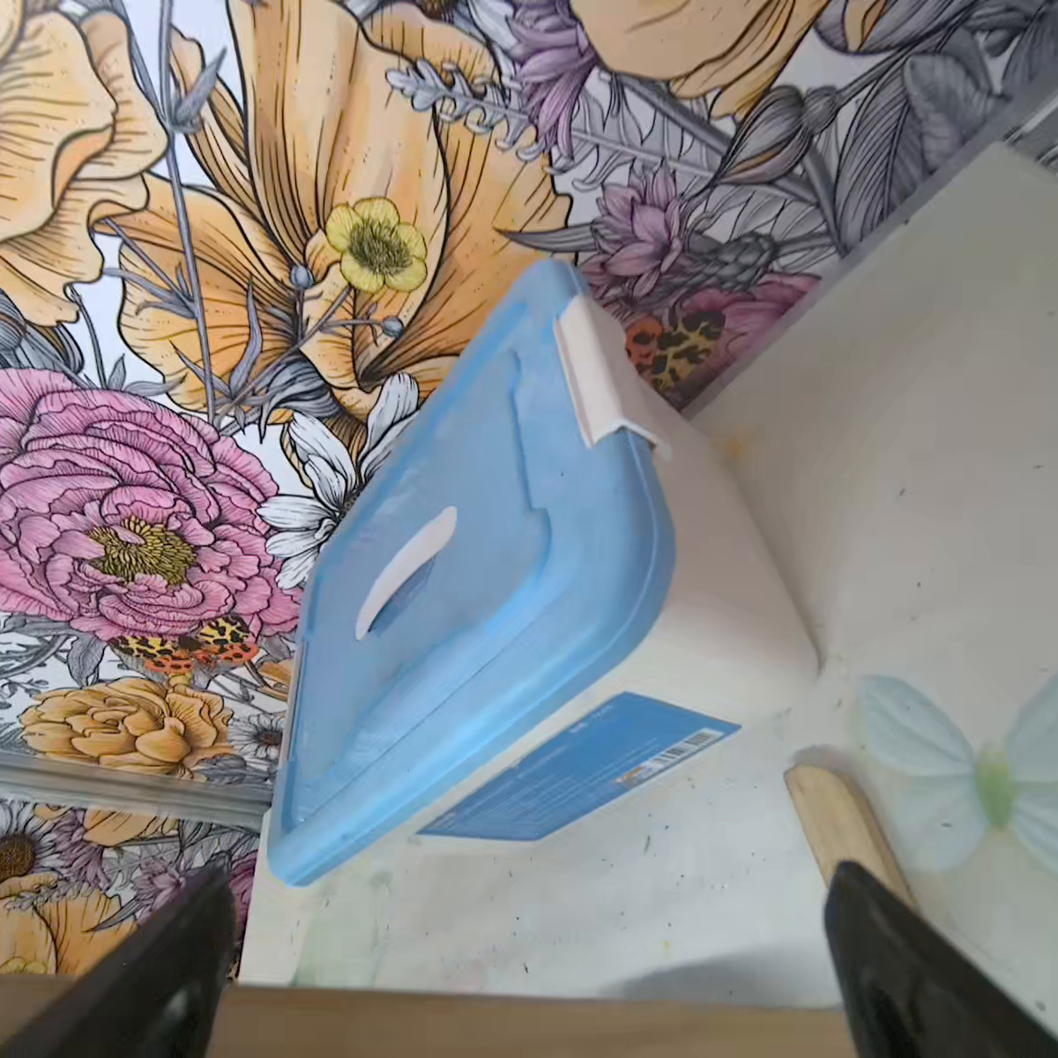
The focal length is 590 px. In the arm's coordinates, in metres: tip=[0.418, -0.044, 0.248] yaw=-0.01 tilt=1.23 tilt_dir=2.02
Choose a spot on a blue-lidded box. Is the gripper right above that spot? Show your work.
Blue-lidded box: at (481, 568)
Spot straight below the gripper: (1039, 924)
Gap right in the image ≈ -0.122 m
Gap up in the image ≈ 0.136 m
Image right, in the arm's axes = (cos(yaw), sin(yaw)) = (cos(-0.01), sin(-0.01)) = (1.000, -0.010)
Image up, in the arm's axes = (-sin(yaw), cos(yaw)) = (0.010, 1.000)
Move = gap right × image right + gap up × image up = -0.122 × (1.000, -0.010) + 0.136 × (0.010, 1.000) = (-0.121, 0.137) m
Target = tip + move = (0.418, -0.044) + (-0.121, 0.137) = (0.297, 0.093) m
Distance to move = √((-0.121)² + 0.137²) = 0.183 m
Lined up (within 0.02 m)? 0.183 ≥ 0.02, so no
